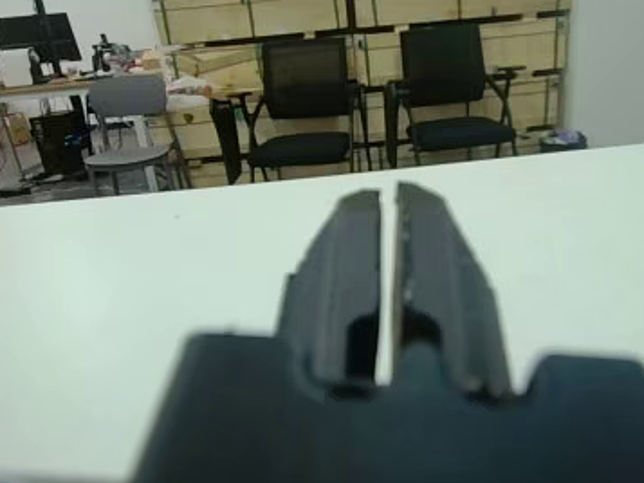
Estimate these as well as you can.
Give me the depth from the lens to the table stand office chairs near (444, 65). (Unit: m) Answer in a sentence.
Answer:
Along the camera's viewing axis, the table stand office chairs near (444, 65) are 2.62 meters out.
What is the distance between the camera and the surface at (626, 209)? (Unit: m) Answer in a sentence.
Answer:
The surface at (626, 209) sits 0.46 meters from the camera.
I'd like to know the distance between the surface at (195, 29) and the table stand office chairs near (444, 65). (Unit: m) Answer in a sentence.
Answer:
The distance from the surface at (195, 29) to the table stand office chairs near (444, 65) is 1.31 meters.
